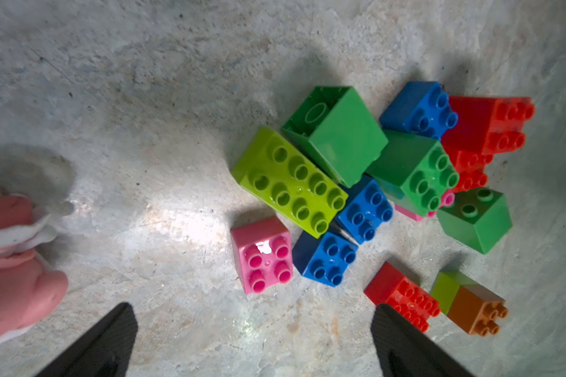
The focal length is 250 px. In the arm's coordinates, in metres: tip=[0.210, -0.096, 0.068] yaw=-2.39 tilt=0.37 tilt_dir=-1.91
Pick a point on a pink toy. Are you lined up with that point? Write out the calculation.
Pink toy: at (261, 239)
Spot straight below the gripper: (220, 229)
Gap right in the picture ≈ 0.018 m
Gap up in the picture ≈ 0.001 m
Picture right, in the arm's axes = (cos(yaw), sin(yaw)) = (cos(-2.39), sin(-2.39)) = (-0.731, -0.683)
Picture up, in the arm's axes = (-sin(yaw), cos(yaw)) = (0.683, -0.731)
Move = gap right · picture right + gap up · picture up = 0.018 · (-0.731, -0.683) + 0.001 · (0.683, -0.731) = (-0.012, -0.013) m
Target = tip + move = (0.210, -0.096) + (-0.012, -0.013) = (0.198, -0.109) m
Length of the move = √((-0.012)² + (-0.013)²) = 0.018 m
Lined up (within 0.02 m)? 0.018 < 0.02, so yes
